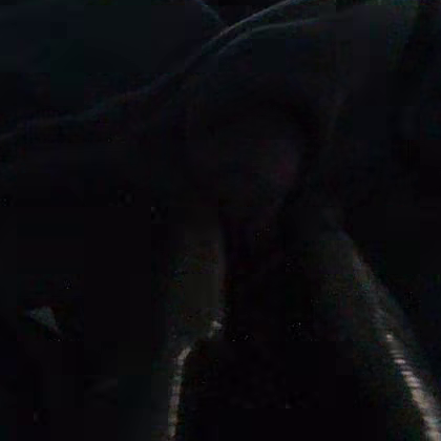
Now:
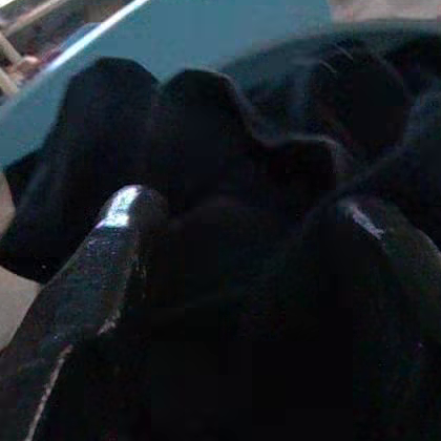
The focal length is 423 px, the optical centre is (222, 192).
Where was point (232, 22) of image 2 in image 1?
out of view
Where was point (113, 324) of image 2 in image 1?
on the gripper
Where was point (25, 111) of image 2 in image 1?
out of view
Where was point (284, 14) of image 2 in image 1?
out of view
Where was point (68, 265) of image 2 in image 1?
on the gripper
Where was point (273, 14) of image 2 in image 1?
out of view
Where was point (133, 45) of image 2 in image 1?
out of view
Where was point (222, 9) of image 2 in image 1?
out of view
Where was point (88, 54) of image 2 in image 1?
out of view
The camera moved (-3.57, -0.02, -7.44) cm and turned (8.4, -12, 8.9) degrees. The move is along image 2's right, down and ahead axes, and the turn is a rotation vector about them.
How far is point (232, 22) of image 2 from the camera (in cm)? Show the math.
Match in image 1: out of view, so can't triangulate
Depth by eye: about 40.8 cm
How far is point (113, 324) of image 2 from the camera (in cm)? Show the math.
Match in image 1: it moves with the camera, so can't triangulate
Depth by eye: about 5.8 cm
